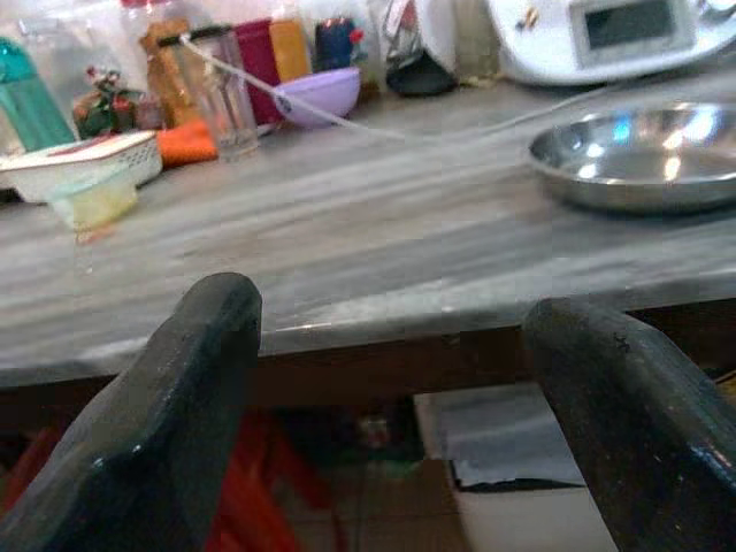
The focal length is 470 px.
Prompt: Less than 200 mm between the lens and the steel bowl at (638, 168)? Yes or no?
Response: No

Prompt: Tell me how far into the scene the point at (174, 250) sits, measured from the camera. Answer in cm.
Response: Around 40.3 cm.

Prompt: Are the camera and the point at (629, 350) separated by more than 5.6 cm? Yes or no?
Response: Yes

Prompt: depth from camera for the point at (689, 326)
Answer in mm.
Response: About 245 mm from the camera.

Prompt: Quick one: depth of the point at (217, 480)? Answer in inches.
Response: The point at (217, 480) sits about 3.0 in away.

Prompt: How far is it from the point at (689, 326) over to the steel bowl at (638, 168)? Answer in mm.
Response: About 131 mm, straight-line.

